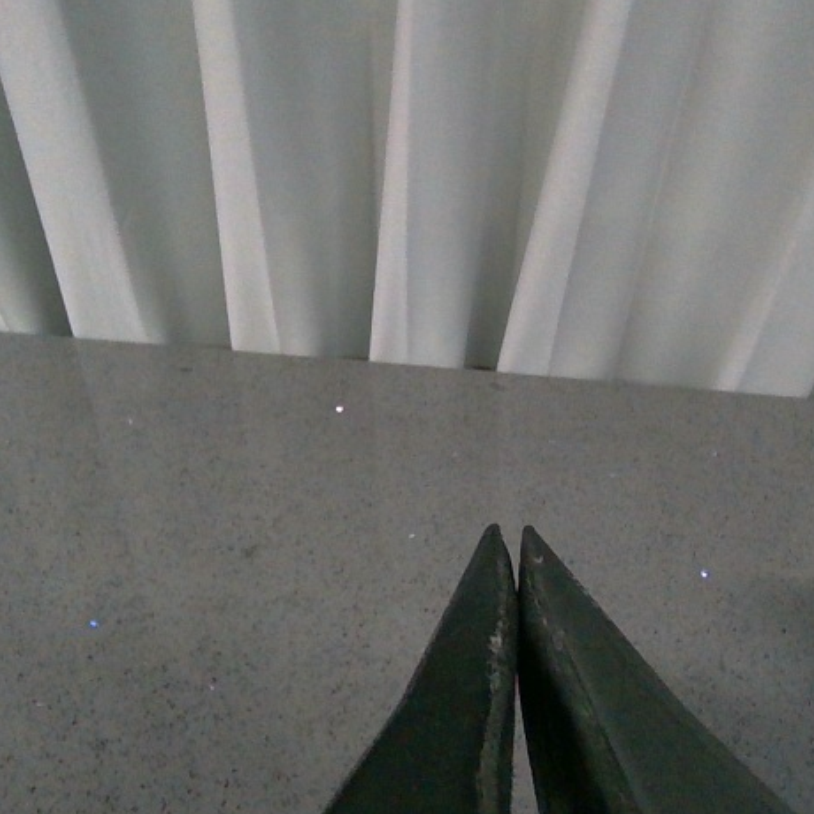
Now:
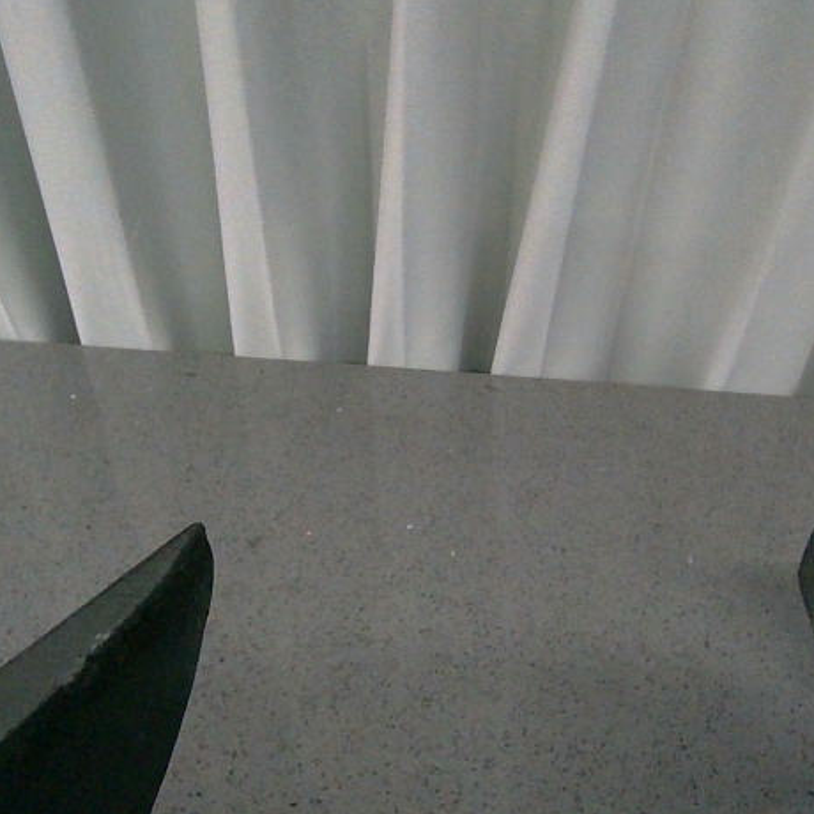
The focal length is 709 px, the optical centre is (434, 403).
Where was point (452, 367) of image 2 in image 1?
[456, 363]
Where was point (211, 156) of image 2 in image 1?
[207, 144]
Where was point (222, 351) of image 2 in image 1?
[218, 344]
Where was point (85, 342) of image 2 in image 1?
[78, 334]
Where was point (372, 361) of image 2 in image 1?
[374, 357]
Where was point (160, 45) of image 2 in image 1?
[153, 26]
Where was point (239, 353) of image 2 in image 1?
[236, 347]
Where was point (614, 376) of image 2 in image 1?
[624, 374]
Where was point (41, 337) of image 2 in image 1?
[31, 328]
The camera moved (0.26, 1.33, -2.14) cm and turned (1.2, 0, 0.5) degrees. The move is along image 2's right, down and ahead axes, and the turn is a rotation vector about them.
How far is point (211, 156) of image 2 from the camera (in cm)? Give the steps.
Match in image 1: (207, 144)
Lens distortion: small
With the camera's turn undone = (207, 144) rotated by (-1.2, 0, -0.5) degrees = (206, 163)
Shift in y = 163 - 156 = 7 px, too small to triangulate
Depth by eye ~ 60.3 cm
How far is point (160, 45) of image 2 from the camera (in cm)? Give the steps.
Match in image 1: (153, 26)
Lens distortion: small
With the camera's turn undone = (153, 26) rotated by (-1.2, 0, -0.5) degrees = (153, 47)
Shift in x = 153 - 160 = -7 px, too small to triangulate
Depth by eye ~ 55.8 cm
